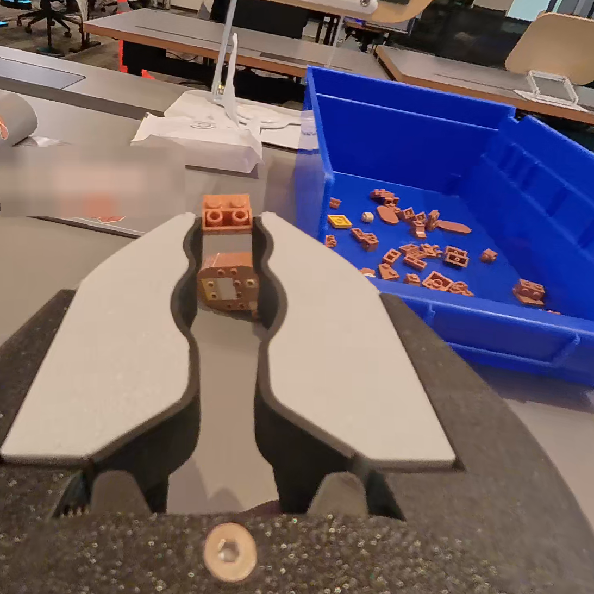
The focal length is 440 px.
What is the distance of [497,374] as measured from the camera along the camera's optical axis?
29.2 cm

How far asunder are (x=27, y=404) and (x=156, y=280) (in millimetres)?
36

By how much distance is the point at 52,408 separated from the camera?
0.217 feet

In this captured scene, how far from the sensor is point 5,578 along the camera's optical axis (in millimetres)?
46

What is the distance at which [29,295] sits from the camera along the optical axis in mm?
232

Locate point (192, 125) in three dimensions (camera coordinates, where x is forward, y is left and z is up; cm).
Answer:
(42.5, 11.0, 17.8)

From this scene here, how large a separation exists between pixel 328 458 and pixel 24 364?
5.3cm

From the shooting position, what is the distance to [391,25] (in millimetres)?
2147

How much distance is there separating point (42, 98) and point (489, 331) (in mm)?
523

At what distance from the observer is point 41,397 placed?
0.221 feet

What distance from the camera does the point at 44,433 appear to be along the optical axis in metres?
0.063

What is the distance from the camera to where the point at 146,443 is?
0.067 m

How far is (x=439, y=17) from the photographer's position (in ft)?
7.676

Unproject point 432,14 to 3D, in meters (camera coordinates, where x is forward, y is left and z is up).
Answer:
(2.365, -0.712, 1.538)

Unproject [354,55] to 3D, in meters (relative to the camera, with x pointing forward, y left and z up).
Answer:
(2.087, -0.260, 1.187)
